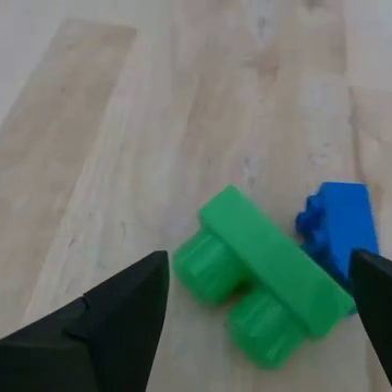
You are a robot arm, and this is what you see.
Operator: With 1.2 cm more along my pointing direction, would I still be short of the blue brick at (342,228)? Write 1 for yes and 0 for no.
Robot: 1
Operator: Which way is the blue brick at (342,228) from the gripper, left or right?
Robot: Right.
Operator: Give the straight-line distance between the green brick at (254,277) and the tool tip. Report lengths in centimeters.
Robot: Approximately 2.7 cm.
